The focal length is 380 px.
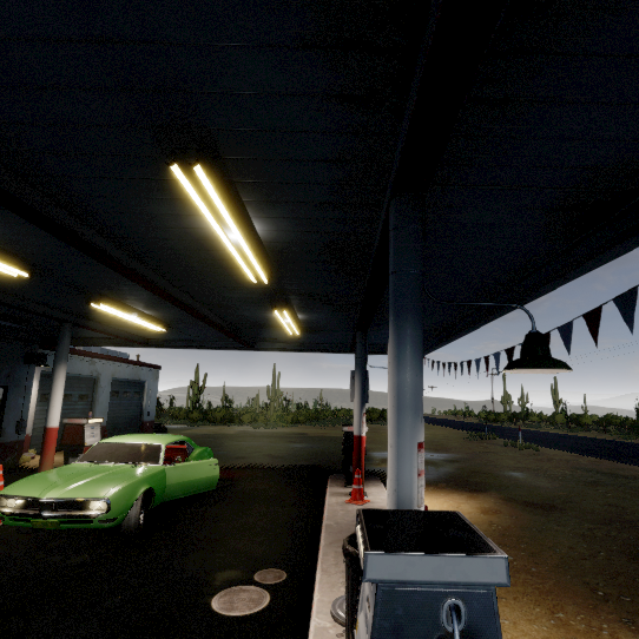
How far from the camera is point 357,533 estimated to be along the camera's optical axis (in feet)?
6.95

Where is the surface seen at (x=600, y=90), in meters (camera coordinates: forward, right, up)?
(2.29, 1.72, 1.39)

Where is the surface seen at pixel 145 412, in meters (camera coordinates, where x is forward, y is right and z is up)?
(22.78, -10.29, -5.57)

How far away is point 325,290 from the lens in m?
6.73

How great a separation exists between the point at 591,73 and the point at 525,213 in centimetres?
170

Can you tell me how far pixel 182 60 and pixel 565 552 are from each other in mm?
7764

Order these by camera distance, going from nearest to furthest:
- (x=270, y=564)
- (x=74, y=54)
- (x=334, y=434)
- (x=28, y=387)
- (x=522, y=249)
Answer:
(x=74, y=54) < (x=522, y=249) < (x=270, y=564) < (x=28, y=387) < (x=334, y=434)

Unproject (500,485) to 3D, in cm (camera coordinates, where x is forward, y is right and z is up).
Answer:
(1035, 524, -479)

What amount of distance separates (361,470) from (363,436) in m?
0.78

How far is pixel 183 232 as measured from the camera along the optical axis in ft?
15.2

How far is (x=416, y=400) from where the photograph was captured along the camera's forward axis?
2.81m

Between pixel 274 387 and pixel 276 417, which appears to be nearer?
pixel 276 417

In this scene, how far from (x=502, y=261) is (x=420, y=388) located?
9.97ft

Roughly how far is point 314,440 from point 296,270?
64.8 feet

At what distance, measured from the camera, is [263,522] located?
716 cm

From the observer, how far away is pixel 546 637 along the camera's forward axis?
3611 millimetres

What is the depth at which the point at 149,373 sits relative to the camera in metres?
23.2

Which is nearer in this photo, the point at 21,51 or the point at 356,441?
the point at 21,51

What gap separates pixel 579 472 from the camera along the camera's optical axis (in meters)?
12.1

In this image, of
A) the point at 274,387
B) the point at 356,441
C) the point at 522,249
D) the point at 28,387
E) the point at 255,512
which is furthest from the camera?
the point at 274,387

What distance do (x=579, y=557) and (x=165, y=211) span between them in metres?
7.54

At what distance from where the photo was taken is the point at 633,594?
169 inches

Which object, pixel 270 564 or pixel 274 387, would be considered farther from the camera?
pixel 274 387
